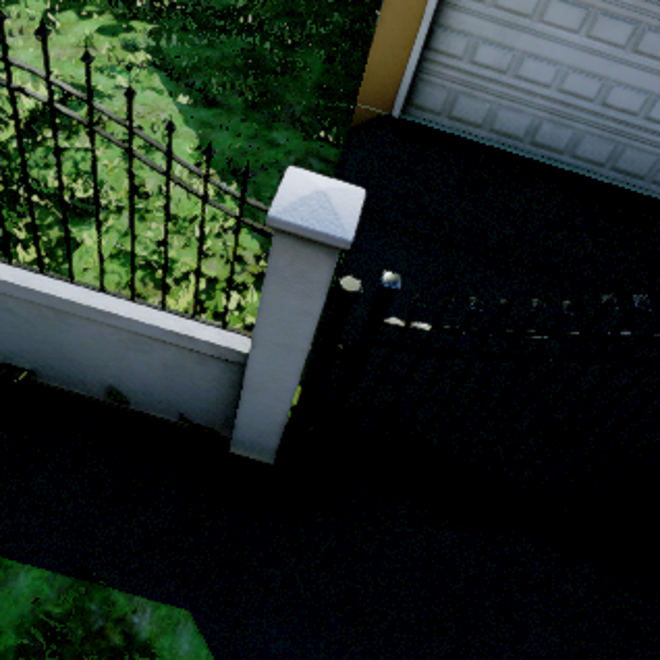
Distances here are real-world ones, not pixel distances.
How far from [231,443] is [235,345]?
1011 mm

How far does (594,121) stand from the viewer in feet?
23.9

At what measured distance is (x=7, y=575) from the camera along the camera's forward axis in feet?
14.0

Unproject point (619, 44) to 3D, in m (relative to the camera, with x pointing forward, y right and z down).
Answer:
(6.64, 2.93, -2.88)

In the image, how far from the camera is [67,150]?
22.0ft

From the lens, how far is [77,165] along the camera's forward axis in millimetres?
6600

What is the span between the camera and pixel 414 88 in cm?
743

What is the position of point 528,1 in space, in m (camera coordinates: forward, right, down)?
(6.52, 1.97, -3.26)

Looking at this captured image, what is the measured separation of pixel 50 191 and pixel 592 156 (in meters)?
5.85

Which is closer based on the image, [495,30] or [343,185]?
[343,185]

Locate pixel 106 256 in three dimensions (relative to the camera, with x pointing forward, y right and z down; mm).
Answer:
(5987, -2000, -667)

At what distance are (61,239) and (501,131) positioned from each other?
4.91 m

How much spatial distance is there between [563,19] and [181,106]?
4156mm

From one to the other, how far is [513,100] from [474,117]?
47 cm

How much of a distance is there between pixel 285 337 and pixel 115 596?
205cm

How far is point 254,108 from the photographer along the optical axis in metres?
7.78

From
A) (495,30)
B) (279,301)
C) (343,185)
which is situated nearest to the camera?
(343,185)

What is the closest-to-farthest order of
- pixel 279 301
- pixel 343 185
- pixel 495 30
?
pixel 343 185, pixel 279 301, pixel 495 30

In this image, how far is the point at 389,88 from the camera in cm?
737

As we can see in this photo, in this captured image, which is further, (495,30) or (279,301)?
(495,30)

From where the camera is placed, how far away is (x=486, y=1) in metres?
6.60

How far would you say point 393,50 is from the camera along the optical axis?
23.1 ft
